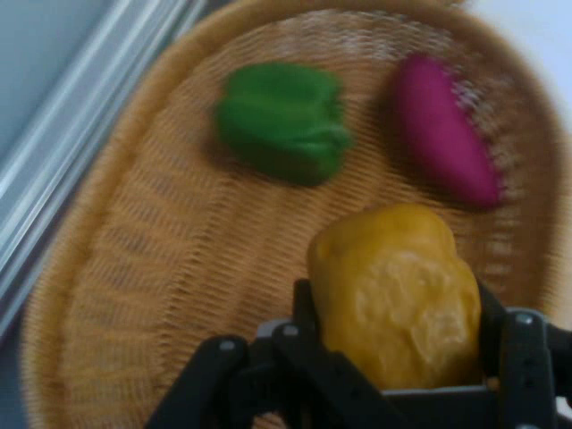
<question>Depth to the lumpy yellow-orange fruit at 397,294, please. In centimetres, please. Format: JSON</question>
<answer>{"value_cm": 14.6}</answer>
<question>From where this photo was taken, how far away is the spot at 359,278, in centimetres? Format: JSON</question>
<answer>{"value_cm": 14.8}</answer>
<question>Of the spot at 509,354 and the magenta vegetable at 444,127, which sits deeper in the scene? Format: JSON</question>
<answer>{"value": "magenta vegetable at 444,127"}</answer>
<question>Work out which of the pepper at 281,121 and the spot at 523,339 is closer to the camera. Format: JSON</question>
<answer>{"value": "spot at 523,339"}</answer>
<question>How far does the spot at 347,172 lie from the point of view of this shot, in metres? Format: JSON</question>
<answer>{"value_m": 0.365}</answer>
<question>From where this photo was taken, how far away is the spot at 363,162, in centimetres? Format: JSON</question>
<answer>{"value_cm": 36.6}</answer>
